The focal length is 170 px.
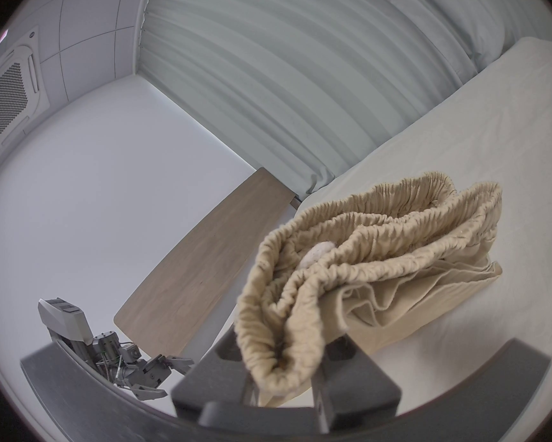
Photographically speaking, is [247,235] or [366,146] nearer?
[366,146]

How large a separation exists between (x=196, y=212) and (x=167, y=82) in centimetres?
136.1

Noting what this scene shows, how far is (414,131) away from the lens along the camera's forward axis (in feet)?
1.82

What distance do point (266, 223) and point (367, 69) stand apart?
44.94 inches

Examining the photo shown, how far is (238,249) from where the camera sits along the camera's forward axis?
1.06 meters

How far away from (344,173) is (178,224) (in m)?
1.15

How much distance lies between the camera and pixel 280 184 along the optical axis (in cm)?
138.9

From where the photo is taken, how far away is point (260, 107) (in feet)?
3.27

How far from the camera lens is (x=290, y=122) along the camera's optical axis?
39.53 inches

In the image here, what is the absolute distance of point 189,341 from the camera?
72.6 centimetres

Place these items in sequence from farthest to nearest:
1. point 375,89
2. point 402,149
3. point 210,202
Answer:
point 210,202 > point 375,89 > point 402,149

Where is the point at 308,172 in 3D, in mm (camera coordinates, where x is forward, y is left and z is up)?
(1204, -247, 368)

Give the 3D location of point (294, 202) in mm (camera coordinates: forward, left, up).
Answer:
(1406, -161, 157)

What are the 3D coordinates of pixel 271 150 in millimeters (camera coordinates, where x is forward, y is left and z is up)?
(1215, 38, 540)

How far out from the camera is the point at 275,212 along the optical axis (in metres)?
1.28

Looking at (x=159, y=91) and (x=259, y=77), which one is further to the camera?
(x=159, y=91)

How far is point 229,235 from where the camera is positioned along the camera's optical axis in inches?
41.89

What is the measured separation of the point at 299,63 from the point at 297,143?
20.73 inches

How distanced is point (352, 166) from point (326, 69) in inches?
24.47

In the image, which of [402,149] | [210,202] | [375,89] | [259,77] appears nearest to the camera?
[402,149]

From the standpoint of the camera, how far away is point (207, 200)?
3.803ft

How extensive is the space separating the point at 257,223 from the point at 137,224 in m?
0.81

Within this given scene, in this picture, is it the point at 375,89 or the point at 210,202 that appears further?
the point at 210,202
